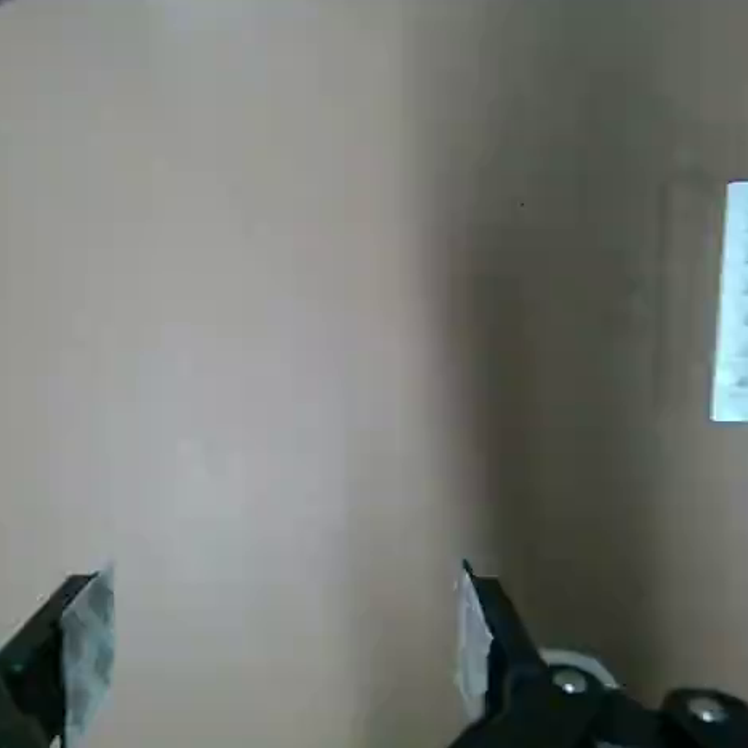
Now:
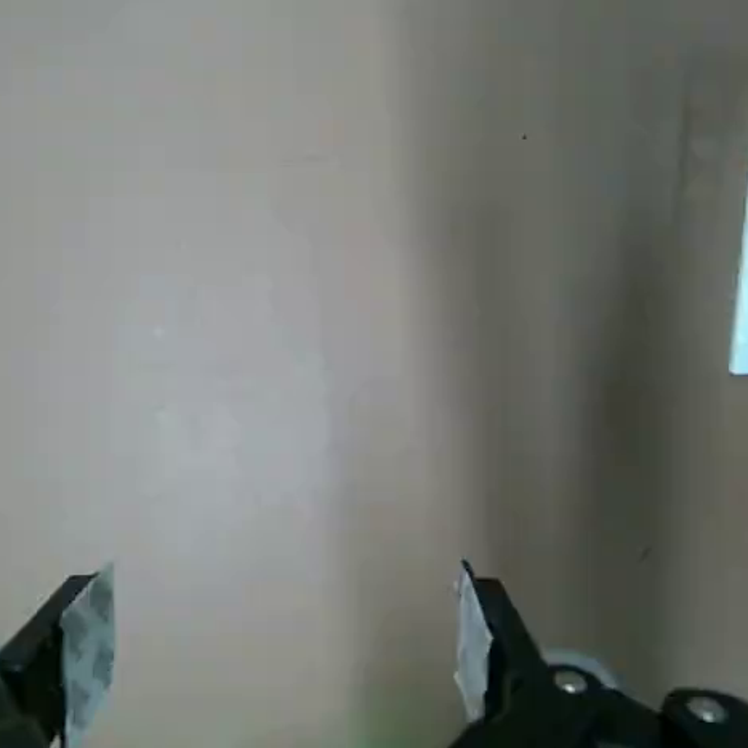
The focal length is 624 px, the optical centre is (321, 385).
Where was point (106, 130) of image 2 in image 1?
[150, 184]
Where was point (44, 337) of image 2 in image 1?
[79, 366]
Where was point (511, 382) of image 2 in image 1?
[509, 422]
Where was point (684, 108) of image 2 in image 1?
[664, 182]
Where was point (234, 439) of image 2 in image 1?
[250, 468]
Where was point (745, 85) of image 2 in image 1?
[717, 165]
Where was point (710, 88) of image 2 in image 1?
[686, 167]
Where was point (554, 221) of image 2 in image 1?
[549, 278]
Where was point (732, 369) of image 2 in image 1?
[713, 416]
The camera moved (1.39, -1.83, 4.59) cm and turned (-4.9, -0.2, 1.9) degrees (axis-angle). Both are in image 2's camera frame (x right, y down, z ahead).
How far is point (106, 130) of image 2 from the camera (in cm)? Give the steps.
Match in image 1: (150, 184)
Lens distortion: small
With the camera's turn undone = (150, 184) rotated by (4.9, 0.2, -1.9) degrees = (139, 130)
Shift in x = 139 - 106 = 33 px
Pixels from centre = 139 - 321 = -182 px
Depth = (focal length · move right - pixels from centre · move ahead) / shift = (624 · 1.39 - (-182) · 4.59) / 33 = (867.36 - (-835.38)) / 33 = 1702.74 / 33 = 51.6 cm
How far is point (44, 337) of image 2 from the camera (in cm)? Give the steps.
Match in image 1: (79, 366)
Lens distortion: small
With the camera's turn undone = (79, 366) rotated by (4.9, 0.2, -1.9) degrees = (79, 320)
Shift in x = 79 - 44 = 35 px
Pixels from centre = 79 - 321 = -242 px
Depth = (focal length · move right - pixels from centre · move ahead) / shift = (624 · 1.39 - (-242) · 4.59) / 35 = (867.36 - (-1110.78)) / 35 = 1978.14 / 35 = 56.5 cm
